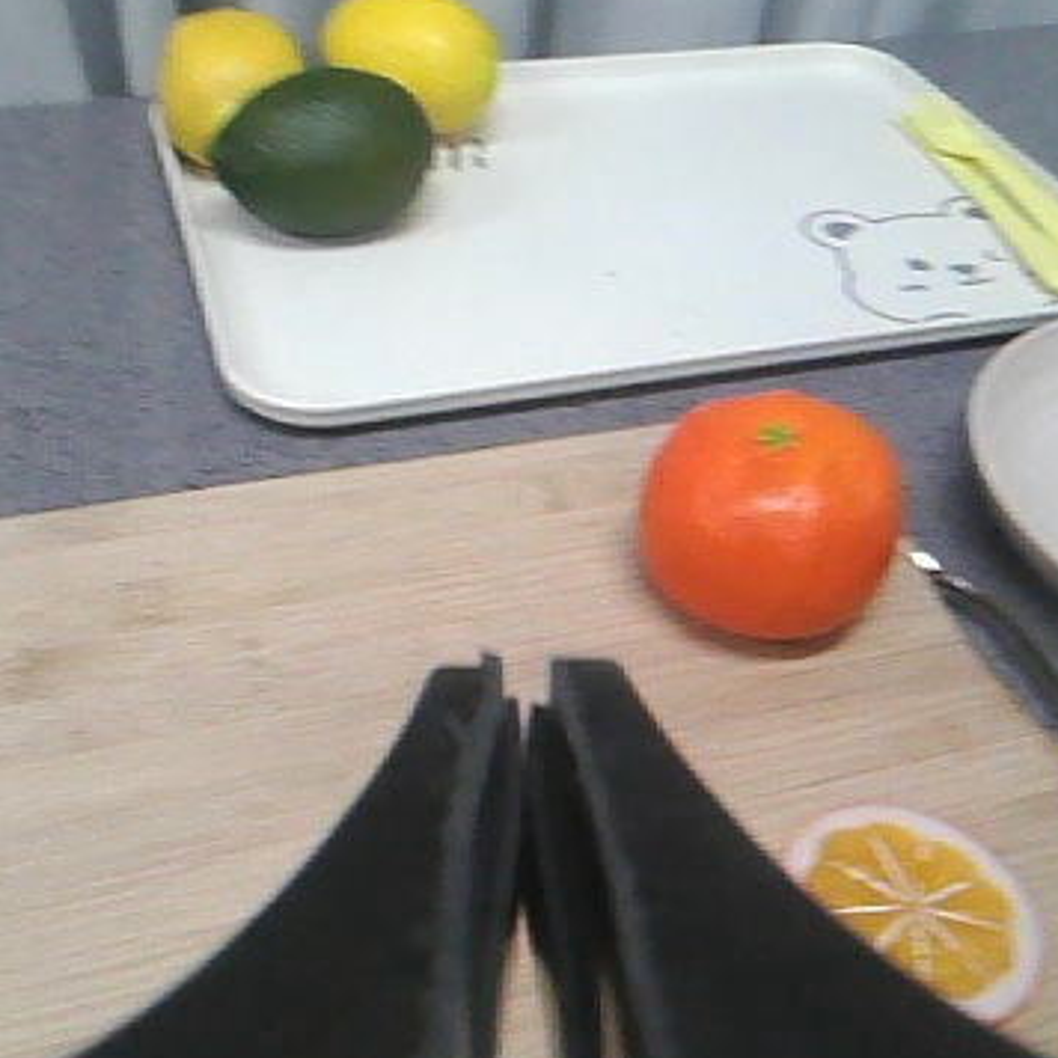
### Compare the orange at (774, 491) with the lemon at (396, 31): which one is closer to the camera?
It's the orange.

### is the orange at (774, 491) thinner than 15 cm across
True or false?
True.

